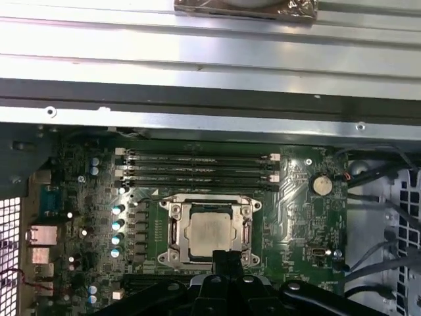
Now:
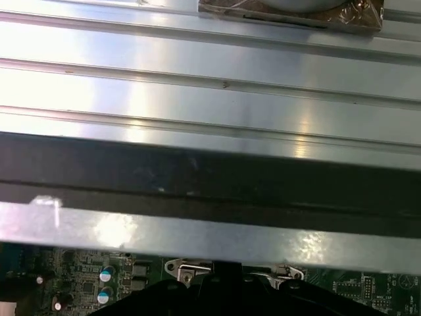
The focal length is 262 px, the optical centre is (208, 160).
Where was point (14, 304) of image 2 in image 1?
[55, 227]
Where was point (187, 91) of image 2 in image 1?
[170, 73]
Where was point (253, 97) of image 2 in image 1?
[221, 76]
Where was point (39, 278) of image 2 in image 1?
[69, 214]
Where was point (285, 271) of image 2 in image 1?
[247, 201]
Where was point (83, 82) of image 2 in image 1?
[88, 71]
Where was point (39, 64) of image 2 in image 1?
[53, 58]
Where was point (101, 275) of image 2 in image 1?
[113, 210]
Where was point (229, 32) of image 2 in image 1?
[199, 26]
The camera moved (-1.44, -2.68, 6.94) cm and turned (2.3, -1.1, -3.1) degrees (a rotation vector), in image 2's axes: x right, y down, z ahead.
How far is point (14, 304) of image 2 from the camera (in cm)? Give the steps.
In image 1: (55, 227)
Lens distortion: small
Corrected for the turn = (55, 227) rotated by (-2.3, 1.1, 3.1) degrees = (56, 229)
Shift in y = 229 - 304 = -75 px
Pixels from centre = 229 - 160 = 69 px
Depth = (focal length × move down - pixels from centre × move ahead) / shift = (262 × (-2.68) - 69 × 6.94) / (-75) = (-702.16 - 478.86) / (-75) = -1181.02 / (-75) = 15.7 cm
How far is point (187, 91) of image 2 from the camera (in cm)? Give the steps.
In image 1: (170, 73)
Lens distortion: small
Corrected for the turn = (170, 73) rotated by (-2.3, 1.1, 3.1) degrees = (180, 83)
Shift in y = 83 - 91 = -8 px, too small to triangulate
Depth by eye ≈ 22.4 cm
